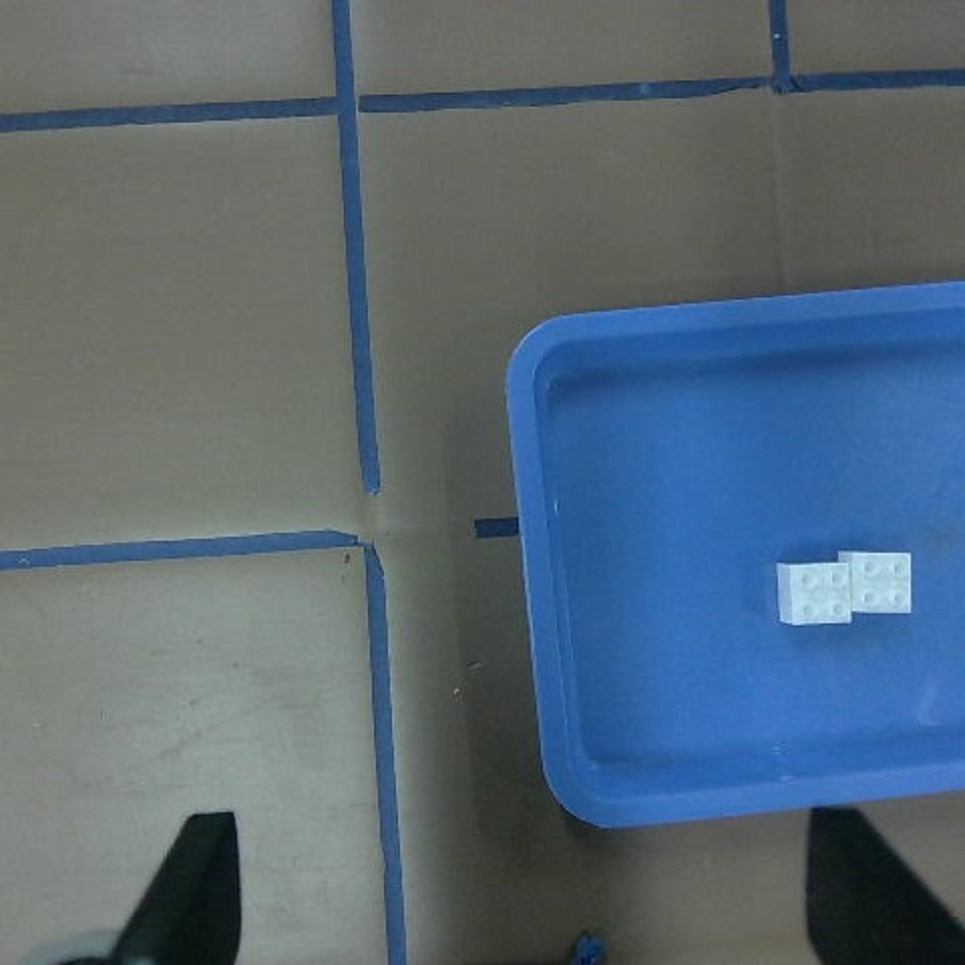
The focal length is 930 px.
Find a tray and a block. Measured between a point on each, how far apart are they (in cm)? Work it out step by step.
Tray: pixel (702, 447), depth ~ 51.4 cm
Block: pixel (815, 594), depth ~ 49.3 cm
Gap in the image plane ~ 9.5 cm
Depth gap = 51.4 - 49.3 = 2.1 cm
Distance = sqrt(gap in the image plane**2 + depth gap**2) = sqrt(9.5**2 + 2.1**2) = 9.7 cm
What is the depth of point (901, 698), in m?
0.512
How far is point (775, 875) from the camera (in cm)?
50.7
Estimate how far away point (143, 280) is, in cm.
51.2
